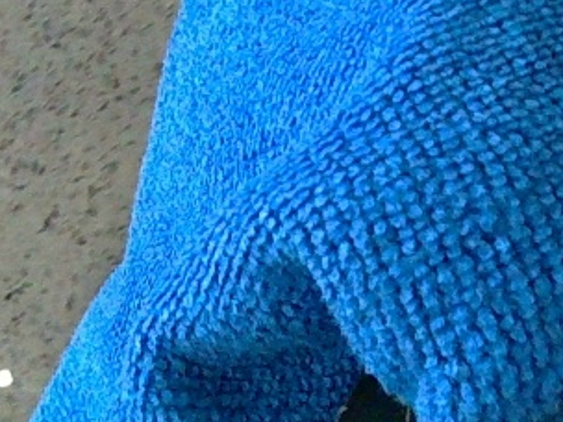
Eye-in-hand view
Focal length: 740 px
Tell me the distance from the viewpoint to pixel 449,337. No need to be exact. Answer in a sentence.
Pixel 449,337 sits 7 centimetres from the camera.
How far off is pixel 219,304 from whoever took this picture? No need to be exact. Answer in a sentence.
From the look of it, pixel 219,304 is 8 centimetres from the camera.
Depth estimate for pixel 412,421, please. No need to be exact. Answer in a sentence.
The camera is separated from pixel 412,421 by 8 centimetres.
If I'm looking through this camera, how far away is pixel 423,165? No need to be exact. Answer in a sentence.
The distance from the camera to pixel 423,165 is 7 centimetres.
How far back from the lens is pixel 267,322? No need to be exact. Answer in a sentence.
The range from the camera to pixel 267,322 is 8 centimetres.
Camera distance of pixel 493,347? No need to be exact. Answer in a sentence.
The depth of pixel 493,347 is 7 centimetres.
